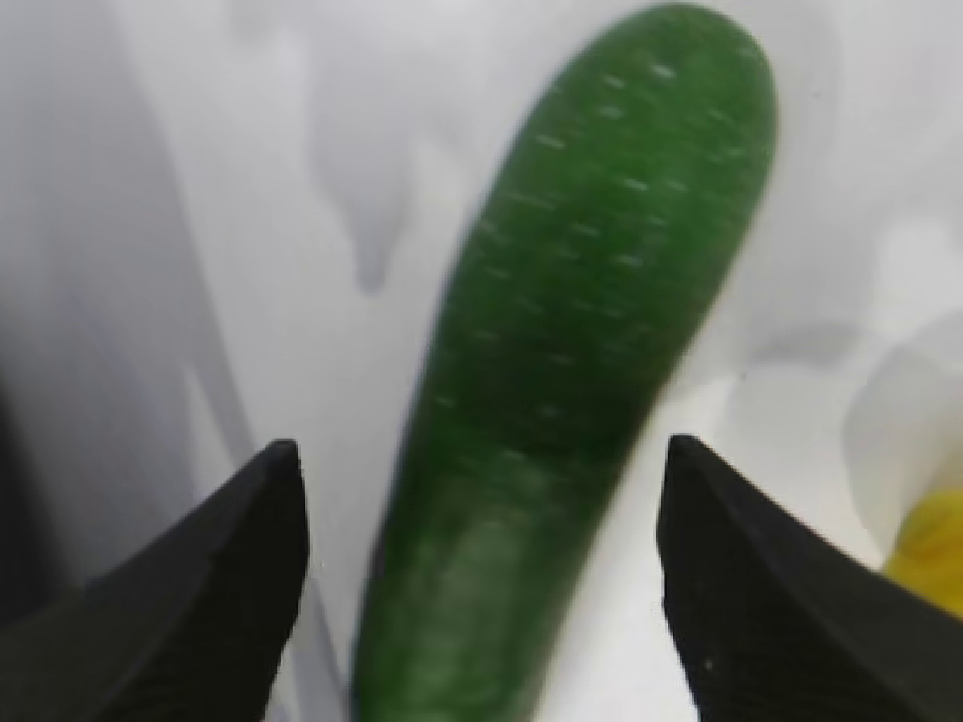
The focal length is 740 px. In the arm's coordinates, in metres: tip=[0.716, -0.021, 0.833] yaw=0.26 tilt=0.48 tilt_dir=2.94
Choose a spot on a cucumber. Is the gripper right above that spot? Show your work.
Cucumber: pixel (610, 229)
Going straight down, the gripper lands at: (488, 478)
Error right in the picture ≈ 0.019 m
Error up in the picture ≈ 0.043 m
Picture right, in the arm's axes = (cos(yaw), sin(yaw)) = (cos(0.26), sin(0.26)) = (0.966, 0.257)
Picture up, in the arm's axes = (-sin(yaw), cos(yaw)) = (-0.257, 0.966)
Move = error right × picture right + error up × picture up = 0.019 × (0.966, 0.257) + 0.043 × (-0.257, 0.966) = (0.007, 0.046) m
Target = tip + move = (0.716, -0.021) + (0.007, 0.046) = (0.723, 0.025) m
Length of the move = √(0.007² + 0.046²) = 0.047 m
Lined up (within 0.02 m)? 0.047 ≥ 0.02, so no
